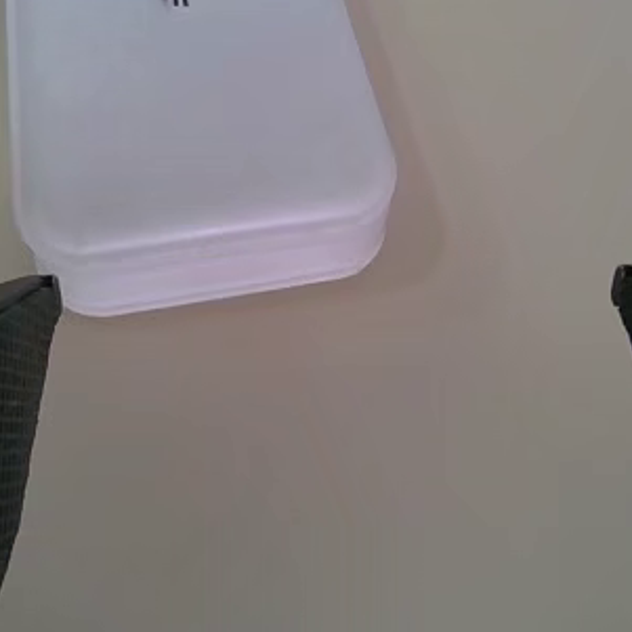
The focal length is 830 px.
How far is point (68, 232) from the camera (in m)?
0.156
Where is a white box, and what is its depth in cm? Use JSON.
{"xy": [202, 152], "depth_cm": 16.6}
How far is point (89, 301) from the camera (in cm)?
16.8
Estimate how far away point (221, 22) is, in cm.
18.3
